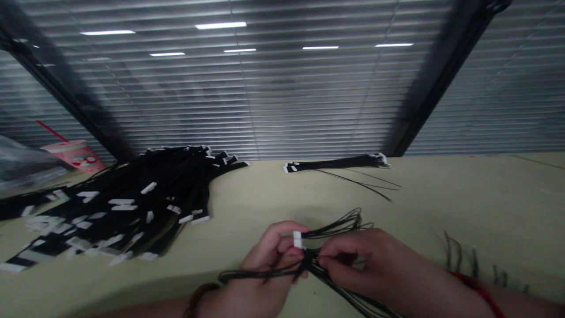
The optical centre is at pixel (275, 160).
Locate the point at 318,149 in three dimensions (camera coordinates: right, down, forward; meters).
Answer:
(0.168, -0.057, 0.542)

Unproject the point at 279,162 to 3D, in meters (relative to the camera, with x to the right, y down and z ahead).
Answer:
(0.016, 0.012, 0.513)

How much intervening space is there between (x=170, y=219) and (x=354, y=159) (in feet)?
1.823

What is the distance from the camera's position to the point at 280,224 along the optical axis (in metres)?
0.167

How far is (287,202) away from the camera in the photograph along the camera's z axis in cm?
31.4

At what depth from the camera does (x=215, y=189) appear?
0.367 m

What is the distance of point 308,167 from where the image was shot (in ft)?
1.547

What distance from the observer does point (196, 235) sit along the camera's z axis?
9.98 inches

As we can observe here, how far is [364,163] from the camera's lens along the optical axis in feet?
1.560

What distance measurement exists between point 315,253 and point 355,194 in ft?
0.753

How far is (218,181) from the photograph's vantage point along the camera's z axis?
0.409 m

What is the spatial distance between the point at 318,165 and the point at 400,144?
0.312 m

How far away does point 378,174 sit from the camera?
0.415 metres

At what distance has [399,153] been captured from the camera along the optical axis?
515 mm

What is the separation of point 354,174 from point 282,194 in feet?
0.785

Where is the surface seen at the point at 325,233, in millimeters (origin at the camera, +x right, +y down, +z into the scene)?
(58, 113, 162)

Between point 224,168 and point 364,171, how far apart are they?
0.449 meters

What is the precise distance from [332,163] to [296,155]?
0.137 metres
